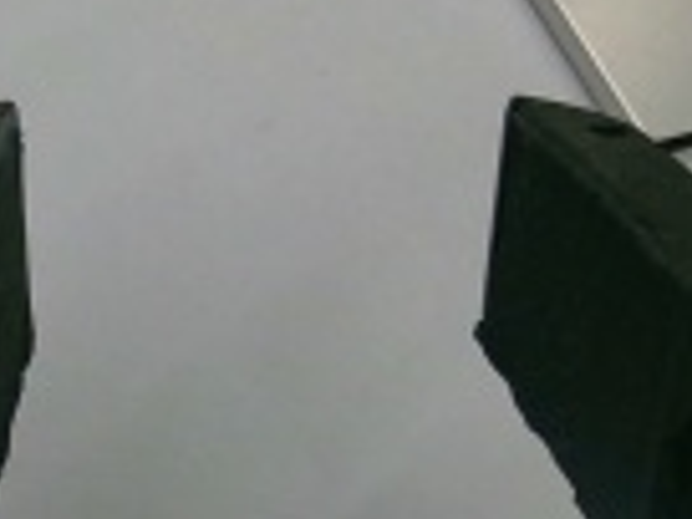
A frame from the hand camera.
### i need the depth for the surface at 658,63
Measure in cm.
Approx. 21.5 cm

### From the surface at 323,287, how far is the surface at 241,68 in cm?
Approx. 4.8 cm

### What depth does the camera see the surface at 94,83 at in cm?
Approx. 19.7 cm

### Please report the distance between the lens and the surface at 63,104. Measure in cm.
Approx. 19.4 cm

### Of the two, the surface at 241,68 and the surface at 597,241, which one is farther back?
The surface at 241,68

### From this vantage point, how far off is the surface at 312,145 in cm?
Approx. 19.6 cm

